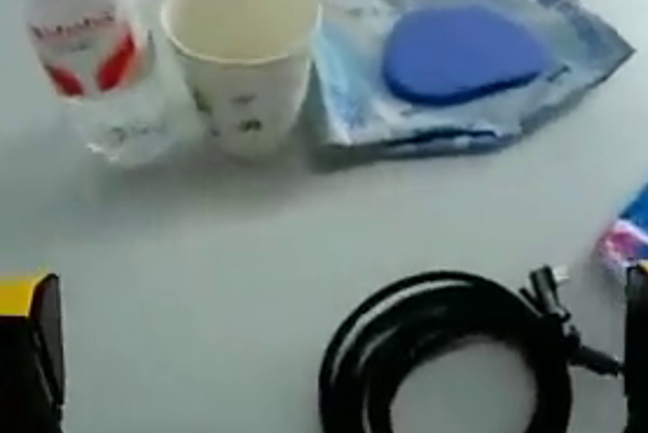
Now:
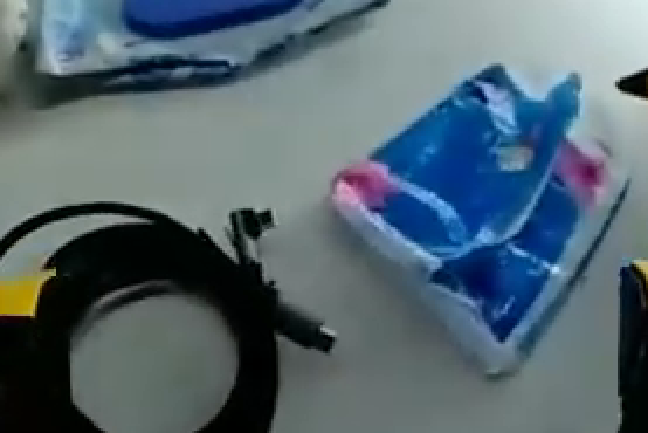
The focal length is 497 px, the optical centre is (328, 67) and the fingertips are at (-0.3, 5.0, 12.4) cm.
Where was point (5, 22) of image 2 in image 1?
[295, 92]
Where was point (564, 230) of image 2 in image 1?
out of view
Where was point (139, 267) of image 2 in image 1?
[457, 323]
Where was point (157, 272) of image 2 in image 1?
[473, 326]
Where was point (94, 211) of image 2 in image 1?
[428, 279]
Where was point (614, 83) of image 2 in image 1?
out of view
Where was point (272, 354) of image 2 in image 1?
[566, 392]
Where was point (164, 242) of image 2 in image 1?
[483, 300]
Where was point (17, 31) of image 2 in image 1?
[300, 100]
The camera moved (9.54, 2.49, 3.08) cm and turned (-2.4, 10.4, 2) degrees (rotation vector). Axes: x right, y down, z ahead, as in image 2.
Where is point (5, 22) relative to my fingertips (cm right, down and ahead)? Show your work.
Match in image 1: (295, 92)
Lens distortion: too large to triangulate
Depth: about 19.7 cm
Right of the camera: about -15.2 cm
Down from the camera: about -2.1 cm
Offset = (right, down, depth) - fingertips = (-15.2, -2.1, 19.7) - (-0.3, 5.0, 12.4) = (-14.9, -7.1, 7.3) cm
Would closing now pinch that exact spot? no
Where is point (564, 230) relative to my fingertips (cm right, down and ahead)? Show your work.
Match in image 1: out of view, so can't triangulate
Depth: about 20.5 cm
Right of the camera: about 11.0 cm
Down from the camera: about 7.6 cm
Offset = (right, down, depth) - fingertips = (11.0, 7.6, 20.5) - (-0.3, 5.0, 12.4) = (11.3, 2.6, 8.1) cm
Would closing now pinch that exact spot? no
